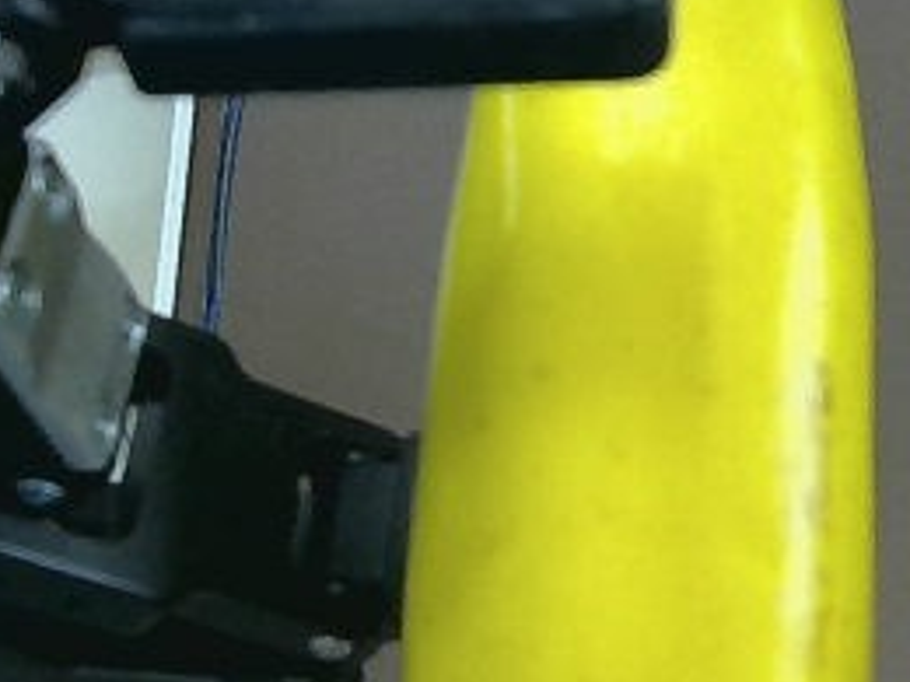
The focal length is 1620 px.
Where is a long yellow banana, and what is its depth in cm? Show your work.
Position in the image: (642, 533)
Edges: (425, 441), (870, 450)
Size in the image = √((870 − 425)² + (450 − 441)²) = 445 px
Physical size ≈ 3.7 cm
Distance from the camera = focal length × physical size / size in the image = 1620 × 3.7 / 445 = 13.5 cm
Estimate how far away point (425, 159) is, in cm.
55.9
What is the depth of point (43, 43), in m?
0.125
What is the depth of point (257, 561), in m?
0.211
